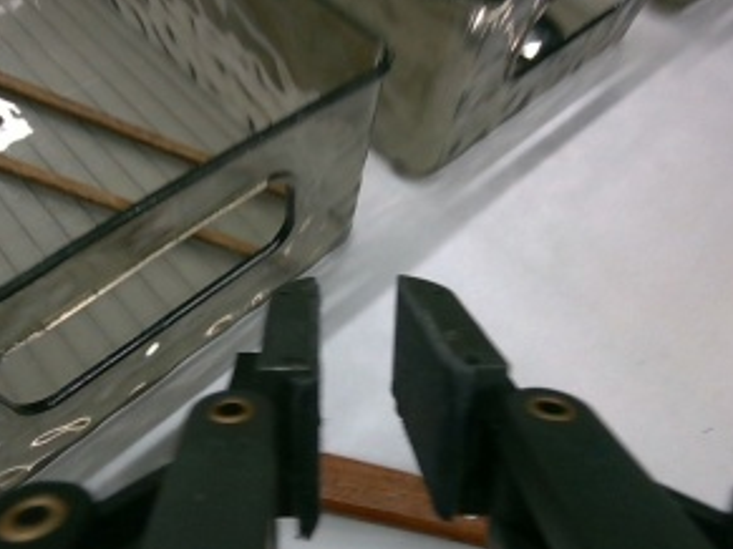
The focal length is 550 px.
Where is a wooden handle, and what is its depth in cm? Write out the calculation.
Pixel: (369, 492)
Opposite edges: (397, 528), (410, 474)
Apparent span = sqrt((410 - 397)^2 + (528 - 474)^2) = 56 px
Actual span ≈ 1.4 cm
Distance = focal length * actual span / apparent span = 550 * 1.4 / 56 = 13.8 cm
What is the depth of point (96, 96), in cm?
22.5
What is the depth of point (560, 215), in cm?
20.7
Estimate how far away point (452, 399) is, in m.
0.075
